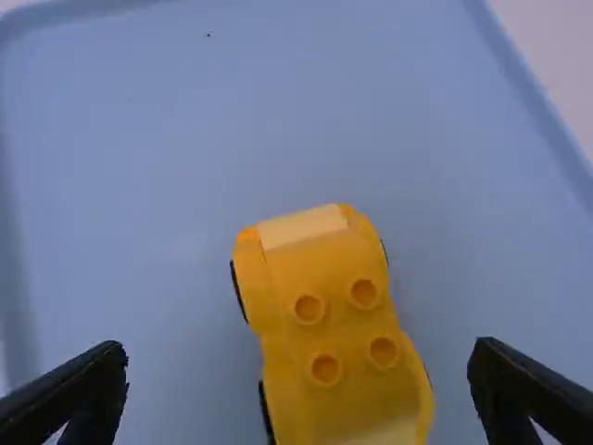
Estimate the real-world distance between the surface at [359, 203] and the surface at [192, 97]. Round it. ~10 centimetres
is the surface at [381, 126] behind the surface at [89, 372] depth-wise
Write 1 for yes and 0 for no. 1
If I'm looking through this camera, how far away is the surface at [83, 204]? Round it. ~17 centimetres
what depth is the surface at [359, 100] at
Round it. ~20 centimetres
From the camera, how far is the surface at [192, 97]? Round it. ~19 centimetres
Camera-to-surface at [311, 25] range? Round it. ~21 centimetres
